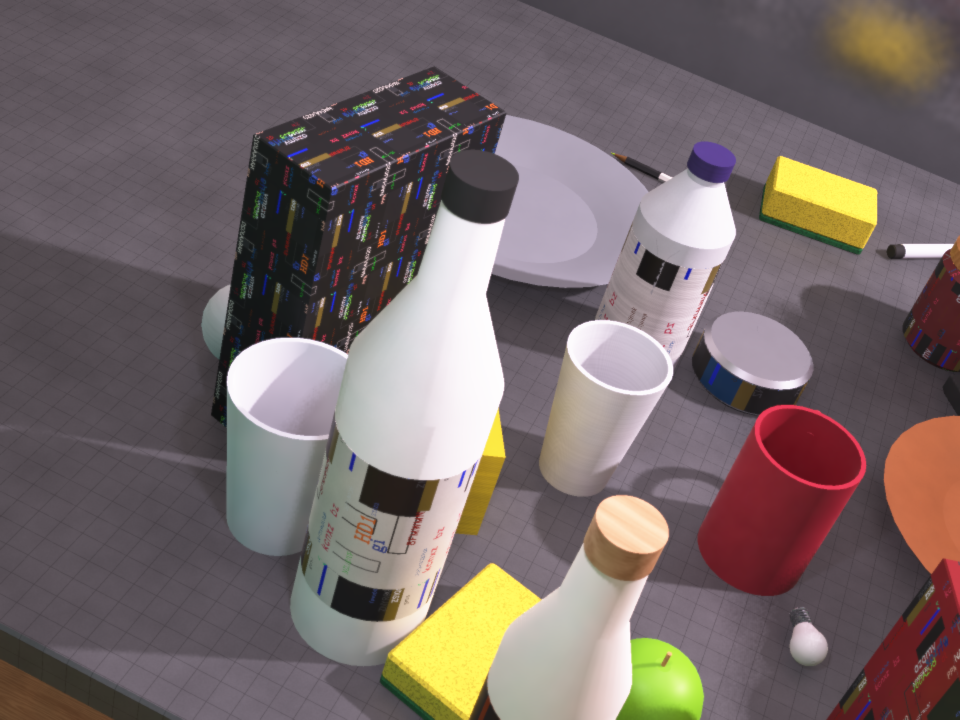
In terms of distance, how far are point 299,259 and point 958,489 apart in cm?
52.4

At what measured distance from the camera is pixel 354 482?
2.070ft

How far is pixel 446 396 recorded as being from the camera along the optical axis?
23.34 inches

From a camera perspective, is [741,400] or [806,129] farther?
[806,129]

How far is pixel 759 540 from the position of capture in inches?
31.40

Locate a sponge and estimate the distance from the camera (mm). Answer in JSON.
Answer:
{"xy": [819, 205], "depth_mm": 1146}

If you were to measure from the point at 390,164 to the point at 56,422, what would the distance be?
26.7 centimetres

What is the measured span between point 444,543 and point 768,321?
0.42 meters

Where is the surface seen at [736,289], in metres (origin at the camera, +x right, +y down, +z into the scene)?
(0.211, -0.058, 1.078)

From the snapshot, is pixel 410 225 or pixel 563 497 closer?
pixel 410 225

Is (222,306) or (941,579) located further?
(222,306)

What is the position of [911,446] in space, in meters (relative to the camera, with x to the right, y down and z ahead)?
(0.314, 0.063, 0.954)

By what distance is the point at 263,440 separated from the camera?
684mm

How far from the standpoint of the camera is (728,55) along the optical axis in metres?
1.33

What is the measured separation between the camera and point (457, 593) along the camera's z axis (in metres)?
0.74

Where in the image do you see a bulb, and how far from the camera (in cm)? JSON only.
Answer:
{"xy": [806, 639], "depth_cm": 78.0}

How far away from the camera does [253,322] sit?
760 mm

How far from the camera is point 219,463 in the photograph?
79.9 cm

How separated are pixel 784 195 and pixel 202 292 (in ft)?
1.72
